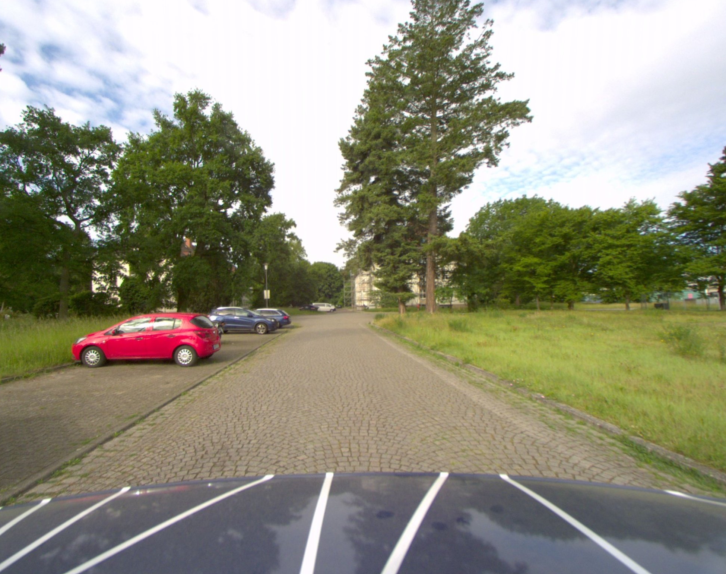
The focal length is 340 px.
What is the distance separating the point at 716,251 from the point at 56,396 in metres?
36.6

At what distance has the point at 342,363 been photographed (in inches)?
369

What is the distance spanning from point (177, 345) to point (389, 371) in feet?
18.5

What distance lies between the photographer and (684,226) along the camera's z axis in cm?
2701

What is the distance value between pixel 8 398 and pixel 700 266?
32.4 m

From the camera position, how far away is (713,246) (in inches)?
913

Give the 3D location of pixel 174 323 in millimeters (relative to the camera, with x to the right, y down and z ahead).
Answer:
(-5265, 1001, 8844)

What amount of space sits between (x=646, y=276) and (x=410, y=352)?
28739 millimetres

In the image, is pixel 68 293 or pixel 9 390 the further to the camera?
pixel 68 293

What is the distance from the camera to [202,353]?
8.74 m

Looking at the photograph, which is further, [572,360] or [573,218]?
[573,218]

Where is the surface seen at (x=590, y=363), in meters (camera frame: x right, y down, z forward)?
(5.31, 1.83, 8.56)

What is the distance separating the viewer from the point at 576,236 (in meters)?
36.0

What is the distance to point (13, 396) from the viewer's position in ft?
20.2

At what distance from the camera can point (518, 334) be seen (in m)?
15.4

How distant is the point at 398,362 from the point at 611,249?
99.8 feet

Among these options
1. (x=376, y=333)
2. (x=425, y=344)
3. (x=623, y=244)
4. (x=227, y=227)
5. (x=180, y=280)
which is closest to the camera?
(x=425, y=344)

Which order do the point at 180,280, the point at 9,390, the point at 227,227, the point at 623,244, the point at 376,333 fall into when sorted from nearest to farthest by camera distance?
the point at 9,390 → the point at 376,333 → the point at 623,244 → the point at 180,280 → the point at 227,227

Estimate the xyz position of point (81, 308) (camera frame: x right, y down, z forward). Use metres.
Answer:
(-29.26, 2.22, 32.16)

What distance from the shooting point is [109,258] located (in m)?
23.9

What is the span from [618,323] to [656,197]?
19431 millimetres

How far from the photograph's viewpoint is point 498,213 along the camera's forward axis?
54.8 m

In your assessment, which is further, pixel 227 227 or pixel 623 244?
pixel 227 227
